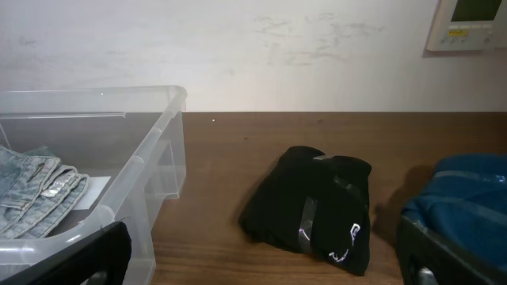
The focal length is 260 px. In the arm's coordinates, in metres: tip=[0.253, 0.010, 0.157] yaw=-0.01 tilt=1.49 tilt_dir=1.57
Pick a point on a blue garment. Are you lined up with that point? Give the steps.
Blue garment: pixel (458, 207)
Going straight down, the gripper lands: below the picture
Gap right in the picture ~ 0.212 m
Gap up in the picture ~ 0.135 m
Picture right, in the arm's axes = (cos(yaw), sin(yaw)) = (cos(-0.01), sin(-0.01)) = (1.000, -0.010)
Picture up, in the arm's axes = (-sin(yaw), cos(yaw)) = (0.010, 1.000)
Move = gap right * picture right + gap up * picture up = 0.212 * (1.000, -0.010) + 0.135 * (0.010, 1.000) = (0.213, 0.133) m
New position = tip + move = (0.253, 0.010) + (0.213, 0.133) = (0.466, 0.143) m
Distance to move = sqrt(0.213**2 + 0.133**2) = 0.251 m
Lined up (within 0.02 m)? 0.251 >= 0.02, so no
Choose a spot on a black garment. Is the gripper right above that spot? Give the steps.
Black garment: pixel (321, 178)
Going straight down, the gripper lands: below the picture
Gap right in the picture ~ 0.080 m
Gap up in the picture ~ 0.185 m
Picture right, in the arm's axes = (cos(yaw), sin(yaw)) = (cos(-0.01), sin(-0.01)) = (1.000, -0.010)
Picture up, in the arm's axes = (-sin(yaw), cos(yaw)) = (0.010, 1.000)
Move = gap right * picture right + gap up * picture up = 0.080 * (1.000, -0.010) + 0.185 * (0.010, 1.000) = (0.082, 0.184) m
New position = tip + move = (0.253, 0.010) + (0.082, 0.184) = (0.335, 0.194) m
Distance to move = sqrt(0.082**2 + 0.184**2) = 0.201 m
Lined up (within 0.02 m)? 0.201 >= 0.02, so no
